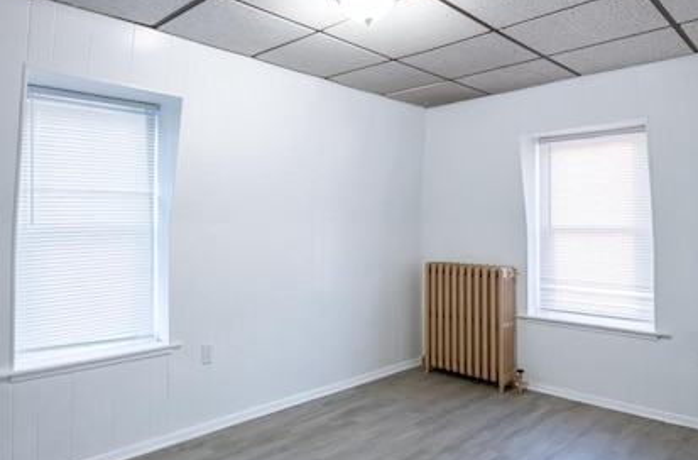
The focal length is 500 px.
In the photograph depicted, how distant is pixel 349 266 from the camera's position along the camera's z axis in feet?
14.5

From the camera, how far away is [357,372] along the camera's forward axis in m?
4.52

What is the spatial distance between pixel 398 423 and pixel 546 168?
2.61 meters

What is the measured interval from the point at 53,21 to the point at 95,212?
3.67 feet

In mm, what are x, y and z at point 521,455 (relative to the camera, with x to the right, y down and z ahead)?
(1058, 1409, 3257)

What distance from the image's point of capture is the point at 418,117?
5.06 meters

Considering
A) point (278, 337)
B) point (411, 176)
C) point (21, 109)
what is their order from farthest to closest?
point (411, 176), point (278, 337), point (21, 109)

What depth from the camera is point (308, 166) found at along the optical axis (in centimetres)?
399

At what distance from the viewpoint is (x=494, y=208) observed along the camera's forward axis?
4.75 meters

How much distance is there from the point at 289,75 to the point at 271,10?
104 cm

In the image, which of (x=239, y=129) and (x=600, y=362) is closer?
(x=239, y=129)

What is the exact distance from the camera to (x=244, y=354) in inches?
142

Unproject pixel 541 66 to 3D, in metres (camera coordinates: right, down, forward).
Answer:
(1.42, -1.22, 3.92)

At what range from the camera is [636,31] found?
3.25m

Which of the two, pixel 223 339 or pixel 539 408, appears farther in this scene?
pixel 539 408

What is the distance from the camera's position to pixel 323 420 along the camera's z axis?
12.0 ft

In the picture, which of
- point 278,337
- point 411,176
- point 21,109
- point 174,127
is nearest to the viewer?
point 21,109

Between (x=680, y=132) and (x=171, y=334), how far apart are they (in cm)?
384

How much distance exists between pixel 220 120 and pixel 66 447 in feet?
7.20

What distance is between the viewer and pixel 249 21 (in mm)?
2875

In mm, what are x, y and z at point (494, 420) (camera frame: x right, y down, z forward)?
(1051, 1402, 3826)

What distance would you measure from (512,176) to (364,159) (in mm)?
1334

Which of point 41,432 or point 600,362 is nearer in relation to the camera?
point 41,432
